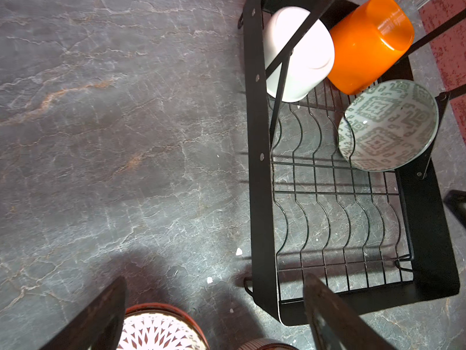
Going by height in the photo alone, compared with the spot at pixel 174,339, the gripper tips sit higher.
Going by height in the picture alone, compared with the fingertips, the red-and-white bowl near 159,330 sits lower.
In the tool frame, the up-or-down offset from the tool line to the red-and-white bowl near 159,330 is 87 millimetres down.
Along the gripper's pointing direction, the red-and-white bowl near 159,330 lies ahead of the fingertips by 27 millimetres.
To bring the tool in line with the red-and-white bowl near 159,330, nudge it left.
